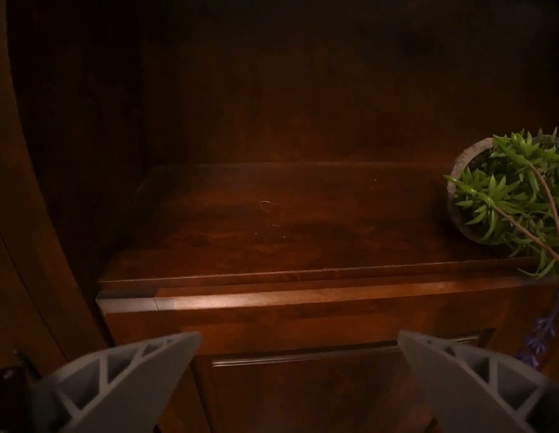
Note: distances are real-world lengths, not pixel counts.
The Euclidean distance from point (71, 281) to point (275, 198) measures 22.3 centimeters.
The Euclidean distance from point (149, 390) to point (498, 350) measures 35.0 centimeters.
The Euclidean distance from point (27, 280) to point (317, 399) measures 27.7 centimeters.
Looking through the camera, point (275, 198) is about 35.9 centimeters away.
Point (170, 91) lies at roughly 42.4 centimeters from the camera.
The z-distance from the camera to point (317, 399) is 28.8 centimeters.
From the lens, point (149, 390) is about 7.8 centimeters away.
